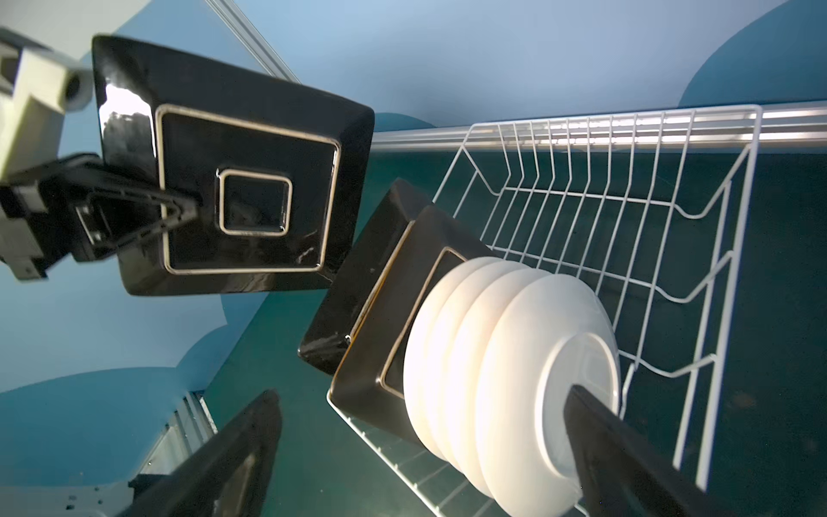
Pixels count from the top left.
- the black-backed square plate located at x=248, y=141 left/right of gripper: Left
- end effector to the black-backed square plate located at x=248, y=141 axial: 20.9 centimeters
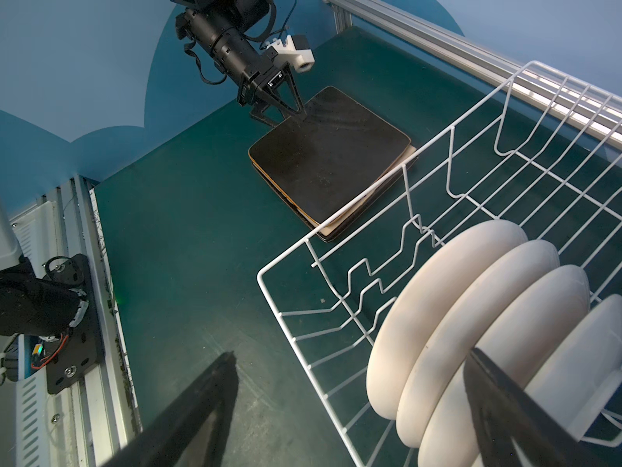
- the dish rack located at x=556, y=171 left/right of gripper: Right
- end effector to the dish rack axial: 31.5 centimeters
